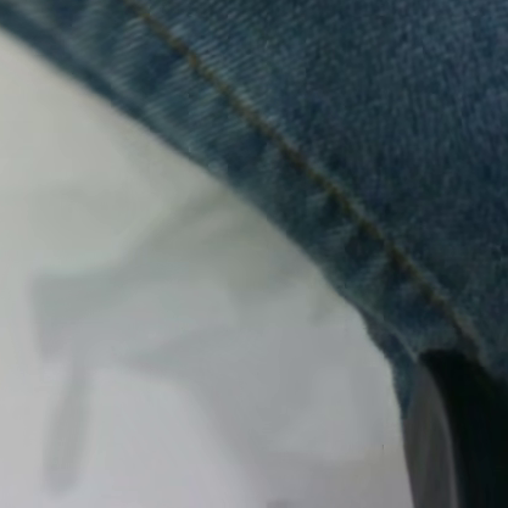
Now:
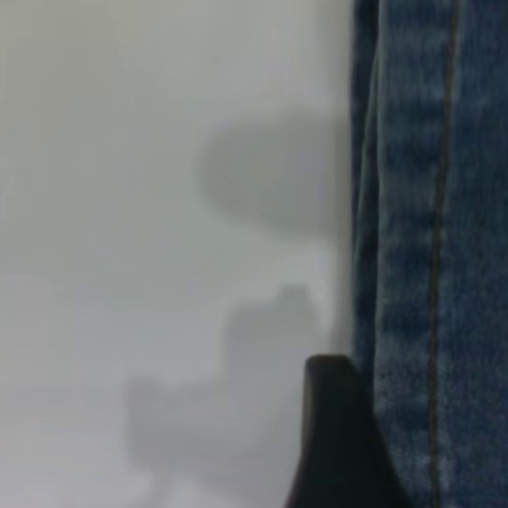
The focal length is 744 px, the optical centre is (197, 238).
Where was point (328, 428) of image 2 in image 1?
on the gripper
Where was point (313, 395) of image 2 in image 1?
on the gripper
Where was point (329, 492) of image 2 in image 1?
on the gripper
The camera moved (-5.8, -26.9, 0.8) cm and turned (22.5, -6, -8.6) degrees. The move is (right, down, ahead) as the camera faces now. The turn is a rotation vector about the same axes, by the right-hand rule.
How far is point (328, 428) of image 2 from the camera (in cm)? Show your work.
Match in image 1: it moves with the camera, so can't triangulate
Estimated depth ≈ 10.0 cm
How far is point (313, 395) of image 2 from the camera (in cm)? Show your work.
Match in image 1: it moves with the camera, so can't triangulate
Estimated depth ≈ 11.1 cm
